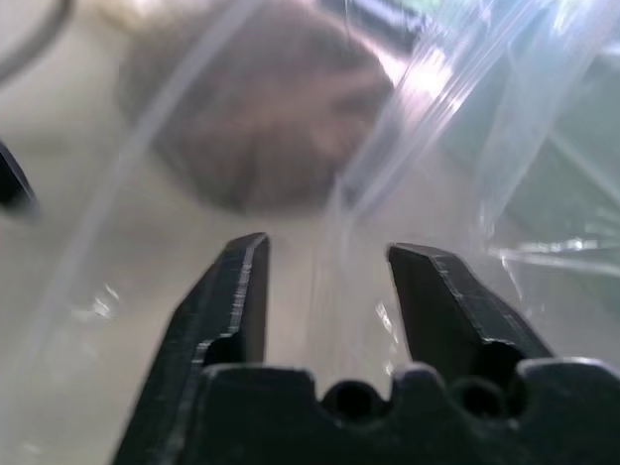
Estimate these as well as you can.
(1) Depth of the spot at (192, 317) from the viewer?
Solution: 6.7 centimeters
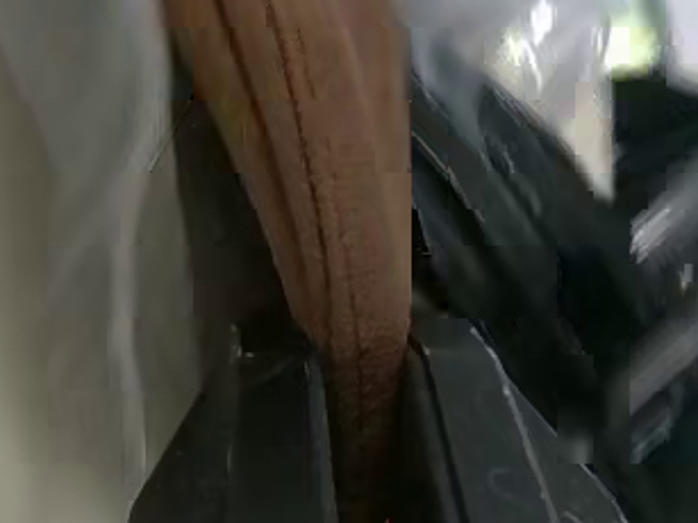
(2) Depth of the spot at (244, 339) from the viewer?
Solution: 7.9 centimeters
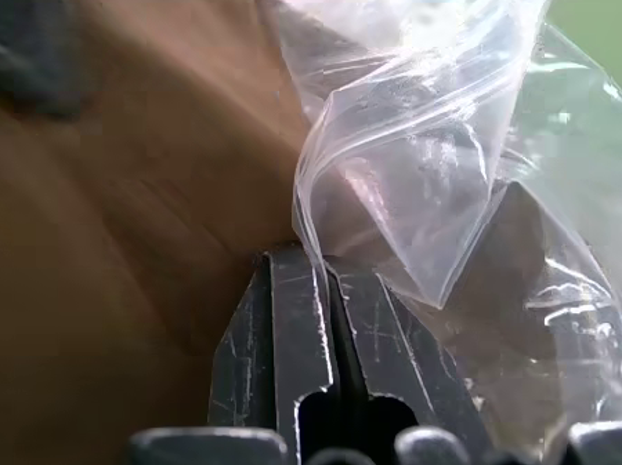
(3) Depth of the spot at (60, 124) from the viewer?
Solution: 8.7 centimeters
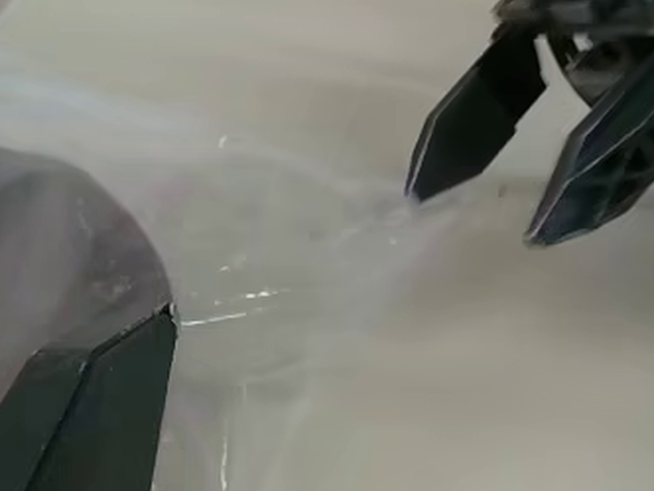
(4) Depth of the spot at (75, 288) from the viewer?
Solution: 20.6 centimeters
